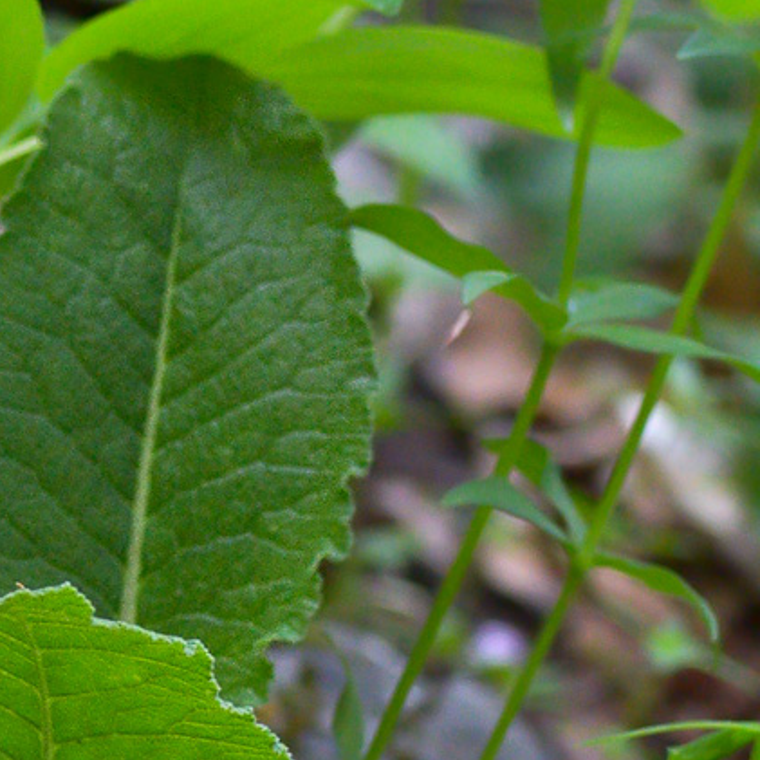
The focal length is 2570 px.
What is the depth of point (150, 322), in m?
0.412
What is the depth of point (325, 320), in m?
0.406
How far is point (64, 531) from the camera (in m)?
0.405
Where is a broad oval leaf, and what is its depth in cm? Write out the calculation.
Position in the image: (165, 365)
Opposite edges: (156, 630), (174, 62)
Size in pixels = √((174 − 156)² + (630 − 62)²) = 568 px
True size ≈ 9.0 cm
Depth = focal length × true size / size in pixels = 2570 × 9.0 / 568 = 40.7 cm
